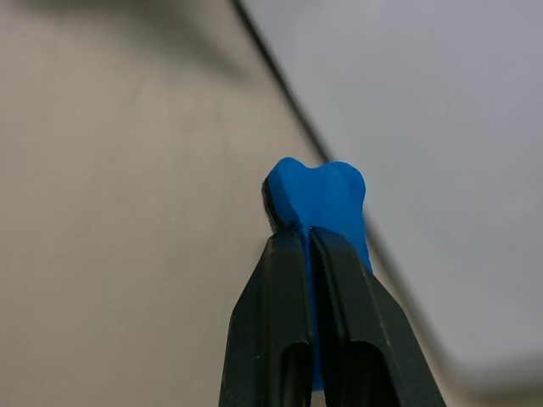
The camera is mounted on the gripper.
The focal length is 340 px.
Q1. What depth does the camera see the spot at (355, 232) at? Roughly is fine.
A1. 11 cm

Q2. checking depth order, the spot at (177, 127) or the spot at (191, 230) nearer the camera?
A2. The spot at (191, 230)

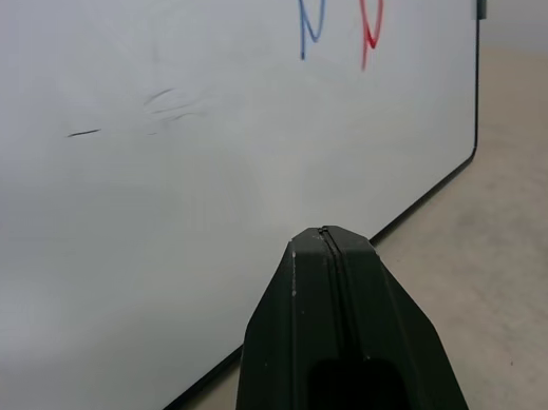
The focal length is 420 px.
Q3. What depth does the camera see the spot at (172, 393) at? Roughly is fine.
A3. 14 cm

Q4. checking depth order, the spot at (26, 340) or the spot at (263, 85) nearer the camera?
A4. The spot at (26, 340)

